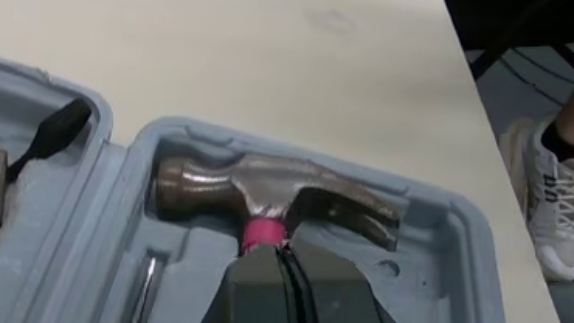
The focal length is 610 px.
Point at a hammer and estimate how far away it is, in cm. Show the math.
Pixel: (262, 191)
Opposite edges: (157, 207), (382, 198)
Size in the image = sqrt((382 - 157)^2 + (207 - 198)^2) = 225 px
Physical size: about 7.0 cm
Depth = focal length * physical size / size in the image = 610 * 7.0 / 225 = 19.0 cm
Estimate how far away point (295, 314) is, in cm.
7.5
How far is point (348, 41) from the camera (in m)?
0.289
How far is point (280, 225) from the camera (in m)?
0.181
